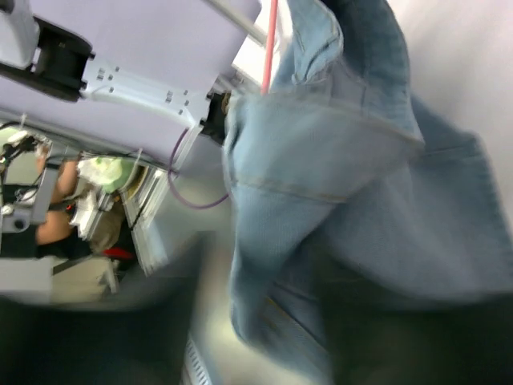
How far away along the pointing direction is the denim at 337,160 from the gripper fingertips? 6 mm
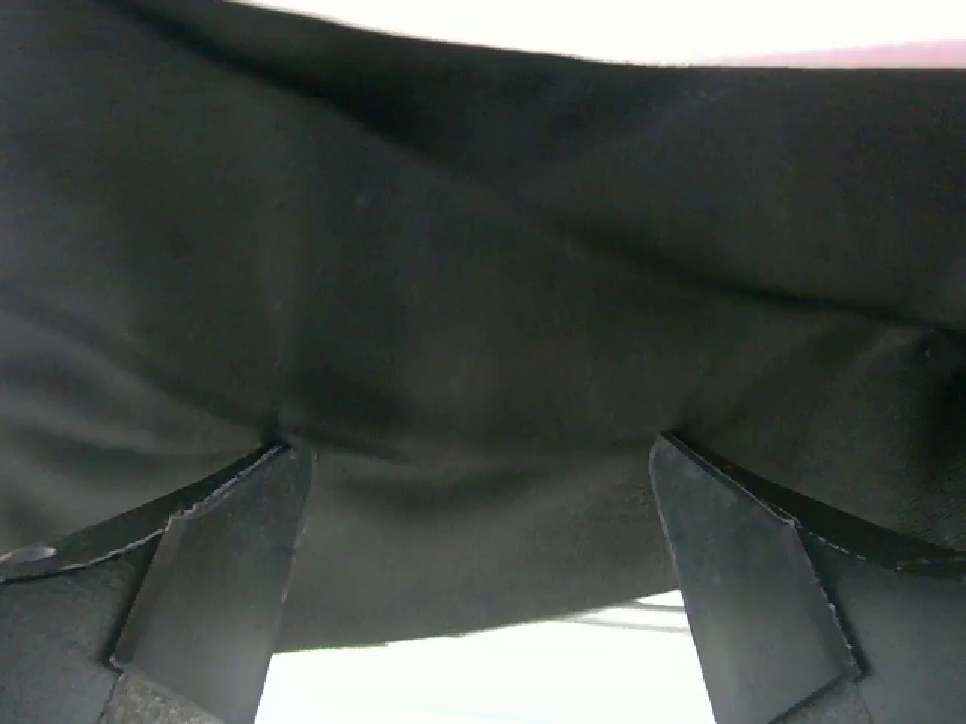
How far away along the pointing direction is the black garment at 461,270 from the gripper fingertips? 12 mm
